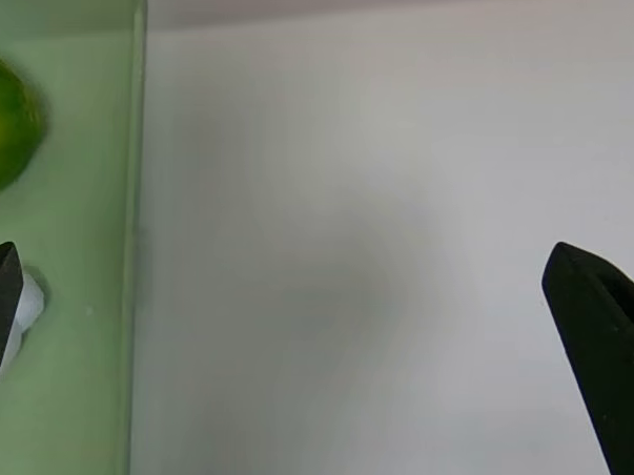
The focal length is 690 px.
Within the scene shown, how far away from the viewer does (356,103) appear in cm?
28.6

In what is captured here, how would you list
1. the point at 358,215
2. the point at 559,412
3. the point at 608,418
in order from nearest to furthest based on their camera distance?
the point at 608,418 < the point at 559,412 < the point at 358,215

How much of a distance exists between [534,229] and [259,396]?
12.0 centimetres

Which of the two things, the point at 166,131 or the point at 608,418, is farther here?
the point at 166,131

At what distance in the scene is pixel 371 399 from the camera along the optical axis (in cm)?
25.5

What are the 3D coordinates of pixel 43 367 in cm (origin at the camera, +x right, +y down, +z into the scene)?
(-11.2, 5.3, 26.5)

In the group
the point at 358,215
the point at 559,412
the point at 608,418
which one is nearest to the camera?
the point at 608,418

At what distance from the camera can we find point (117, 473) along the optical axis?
0.823ft

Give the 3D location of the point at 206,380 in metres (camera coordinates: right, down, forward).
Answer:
(-0.043, 0.056, 0.260)

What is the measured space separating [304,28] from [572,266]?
207mm

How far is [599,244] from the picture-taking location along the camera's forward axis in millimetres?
265

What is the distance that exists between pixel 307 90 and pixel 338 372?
0.378 feet

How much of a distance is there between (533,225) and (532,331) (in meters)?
0.040

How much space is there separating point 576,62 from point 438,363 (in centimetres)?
12.7

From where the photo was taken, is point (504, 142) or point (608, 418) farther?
point (504, 142)

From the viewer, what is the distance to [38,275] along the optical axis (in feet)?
0.900

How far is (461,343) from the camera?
0.259m

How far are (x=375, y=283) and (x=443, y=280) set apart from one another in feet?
0.081

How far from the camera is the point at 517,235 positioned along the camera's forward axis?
0.879ft

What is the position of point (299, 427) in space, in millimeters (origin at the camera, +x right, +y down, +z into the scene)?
(-7, 71, 254)

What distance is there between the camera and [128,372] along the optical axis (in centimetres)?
26.2

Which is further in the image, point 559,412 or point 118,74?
point 118,74

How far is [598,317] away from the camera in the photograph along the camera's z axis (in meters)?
0.108
